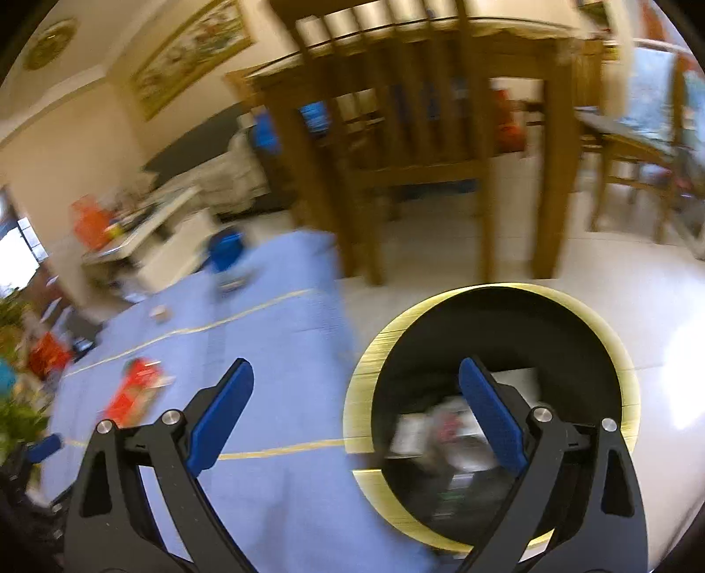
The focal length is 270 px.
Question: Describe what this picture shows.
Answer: A gripper with blue pads is held over a blue cloth and a dark round bin with a yellowish rim, in a room with a wooden table and chairs.

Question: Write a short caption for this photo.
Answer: A two-fingered gripper reaches out in a tiled room with wooden furniture.

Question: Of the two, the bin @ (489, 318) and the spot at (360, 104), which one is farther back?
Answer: The spot at (360, 104).

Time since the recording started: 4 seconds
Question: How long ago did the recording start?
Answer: The recording started 4 seconds ago.

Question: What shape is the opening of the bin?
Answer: Round

